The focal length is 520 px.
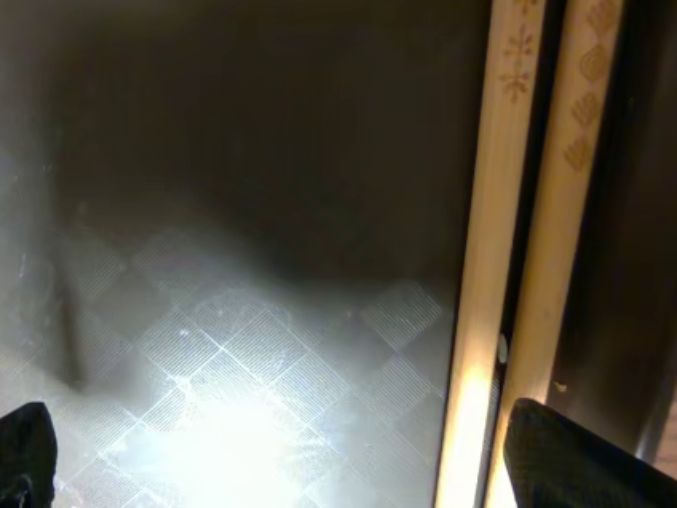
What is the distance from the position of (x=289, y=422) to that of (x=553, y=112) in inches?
3.09

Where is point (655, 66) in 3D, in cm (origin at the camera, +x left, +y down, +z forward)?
(-5.3, -3.2, 9.6)

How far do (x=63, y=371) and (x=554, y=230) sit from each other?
0.100 m

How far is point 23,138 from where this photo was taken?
8.7cm

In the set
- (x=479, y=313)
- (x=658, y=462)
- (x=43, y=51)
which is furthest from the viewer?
(x=658, y=462)

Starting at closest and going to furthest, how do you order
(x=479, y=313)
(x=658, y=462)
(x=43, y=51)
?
(x=43, y=51)
(x=479, y=313)
(x=658, y=462)

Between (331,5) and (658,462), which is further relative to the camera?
(658,462)

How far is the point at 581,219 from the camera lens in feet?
0.330

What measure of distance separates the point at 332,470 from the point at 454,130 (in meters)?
0.076

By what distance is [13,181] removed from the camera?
0.089 meters

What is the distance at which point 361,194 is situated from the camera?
0.324 ft

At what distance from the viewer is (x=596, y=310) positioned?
0.108 metres

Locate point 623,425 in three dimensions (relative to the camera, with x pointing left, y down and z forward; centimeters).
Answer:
(-5.7, 3.5, 11.3)

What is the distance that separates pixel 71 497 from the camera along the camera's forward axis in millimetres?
110

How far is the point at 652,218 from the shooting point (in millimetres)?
103

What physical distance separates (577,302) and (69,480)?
11.4 centimetres

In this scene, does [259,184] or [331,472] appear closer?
[259,184]

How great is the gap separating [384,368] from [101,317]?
0.193 ft

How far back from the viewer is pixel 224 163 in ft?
0.308

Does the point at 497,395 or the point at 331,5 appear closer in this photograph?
the point at 331,5

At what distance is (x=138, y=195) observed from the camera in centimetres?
9.3

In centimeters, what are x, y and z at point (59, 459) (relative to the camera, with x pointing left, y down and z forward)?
(6.2, 4.6, 10.7)
